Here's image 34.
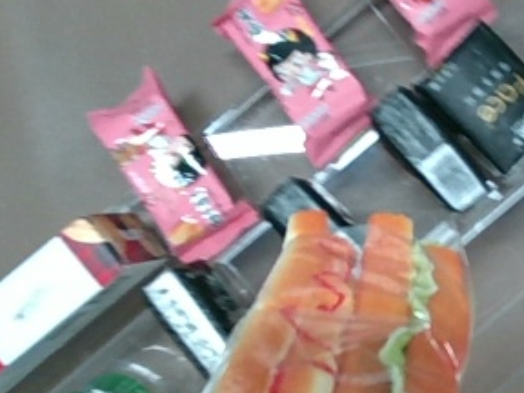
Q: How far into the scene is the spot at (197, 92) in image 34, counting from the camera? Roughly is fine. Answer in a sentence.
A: The spot at (197, 92) in image 34 sits about 21 inches away.
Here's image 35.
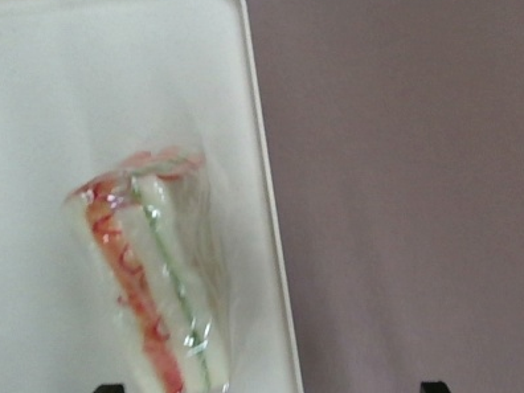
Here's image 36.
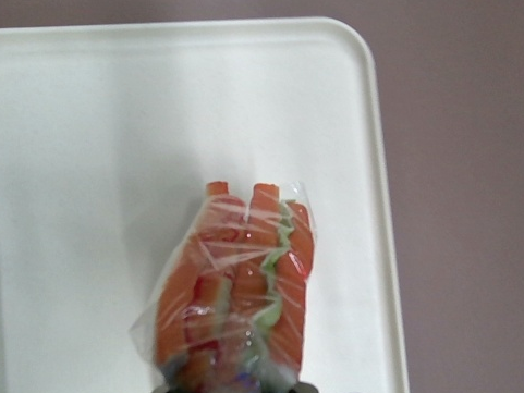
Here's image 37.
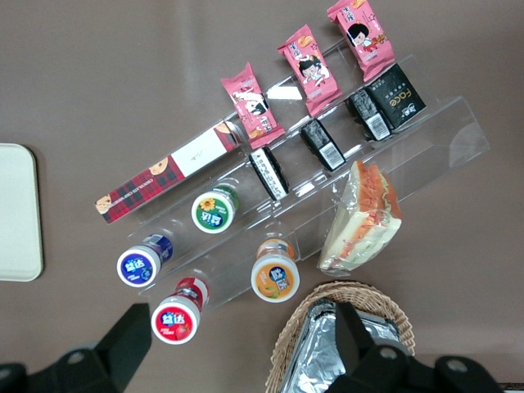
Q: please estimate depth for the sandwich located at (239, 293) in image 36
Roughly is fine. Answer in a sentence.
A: I'd estimate 5 inches.
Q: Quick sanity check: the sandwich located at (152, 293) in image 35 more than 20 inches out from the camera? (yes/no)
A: No
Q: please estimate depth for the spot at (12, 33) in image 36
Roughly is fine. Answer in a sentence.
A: It's 11 inches away.
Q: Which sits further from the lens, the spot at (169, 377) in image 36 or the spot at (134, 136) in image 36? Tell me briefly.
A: The spot at (134, 136) in image 36, by depth.
